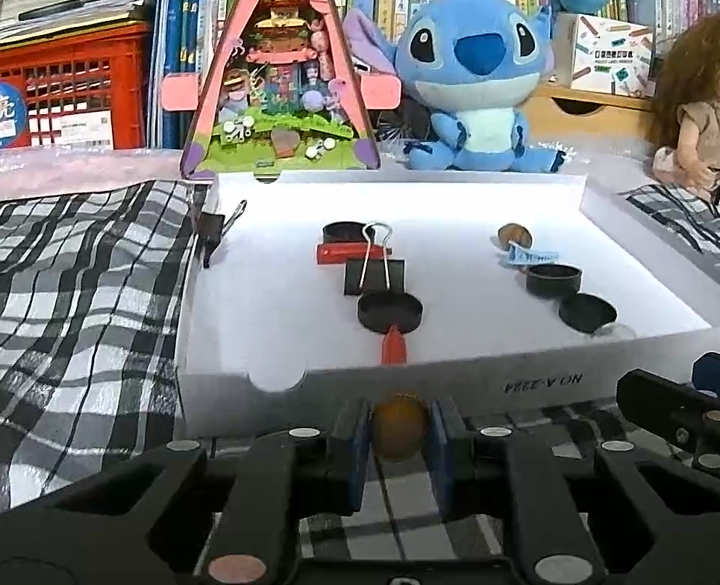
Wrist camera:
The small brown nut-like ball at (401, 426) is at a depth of 14.1 centimetres.
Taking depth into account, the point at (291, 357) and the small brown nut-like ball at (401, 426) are 12.2 centimetres apart.
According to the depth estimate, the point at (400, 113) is 59.5 centimetres from the camera.
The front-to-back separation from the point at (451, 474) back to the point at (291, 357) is 15.8 centimetres.
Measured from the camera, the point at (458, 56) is 46.7 centimetres away.
